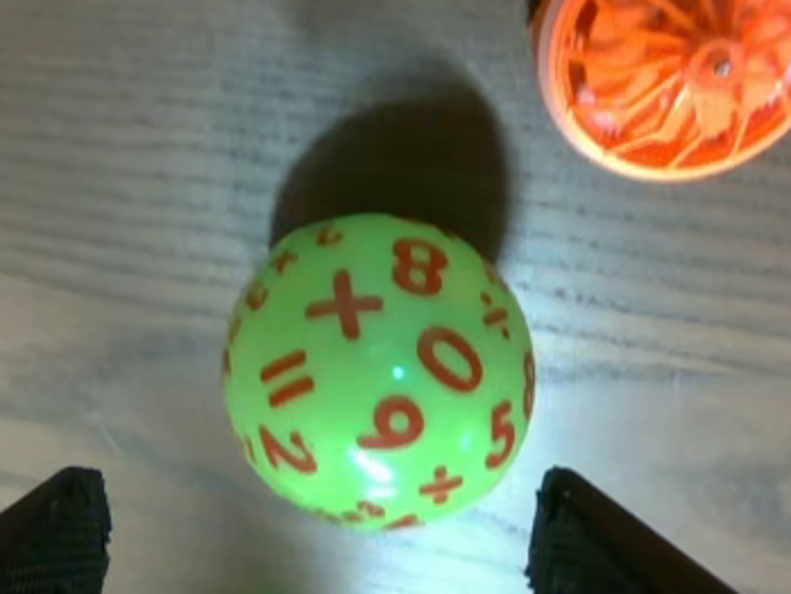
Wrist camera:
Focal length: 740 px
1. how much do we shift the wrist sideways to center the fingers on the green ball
For the fingers to line up with the green ball, the hand should shift 0.014 meters to the right.
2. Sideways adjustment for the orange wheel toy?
In the left-right direction, the orange wheel toy is displaced from the claw by 0.067 meters to the right.
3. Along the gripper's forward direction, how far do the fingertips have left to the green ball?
Along the gripper's pointing direction, the green ball lies ahead of the fingertips by 0.034 meters.
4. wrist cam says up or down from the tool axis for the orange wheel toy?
From the wrist cam's viewpoint, getting the tool on the orange wheel toy means going up.
